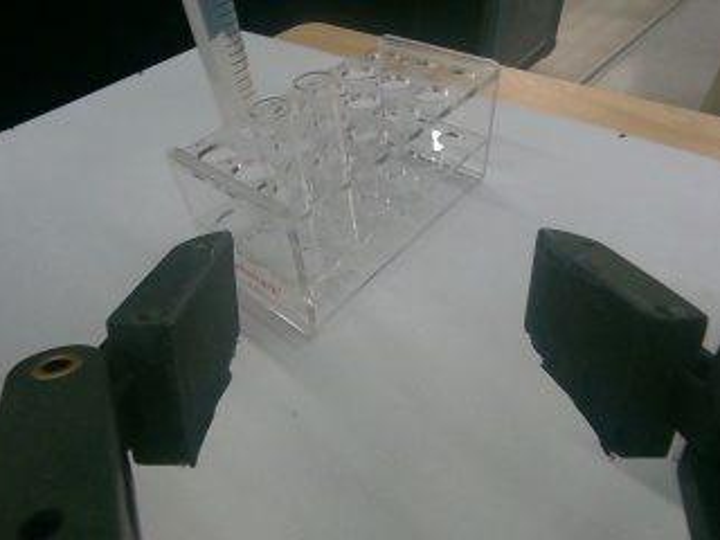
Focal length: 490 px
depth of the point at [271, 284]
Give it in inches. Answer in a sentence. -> In camera coordinates, the point at [271, 284] has a depth of 8.8 inches.
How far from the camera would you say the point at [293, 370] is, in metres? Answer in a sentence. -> The distance between the lens and the point at [293, 370] is 0.217 metres.
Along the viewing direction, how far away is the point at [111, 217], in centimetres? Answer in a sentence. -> Seen from the camera, the point at [111, 217] lies at a depth of 30.3 centimetres.
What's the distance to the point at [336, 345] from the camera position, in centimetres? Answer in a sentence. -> Relative to the camera, the point at [336, 345] sits at a depth of 22.4 centimetres.
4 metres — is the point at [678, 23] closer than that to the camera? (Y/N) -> Y.
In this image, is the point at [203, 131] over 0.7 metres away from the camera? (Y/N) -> N.
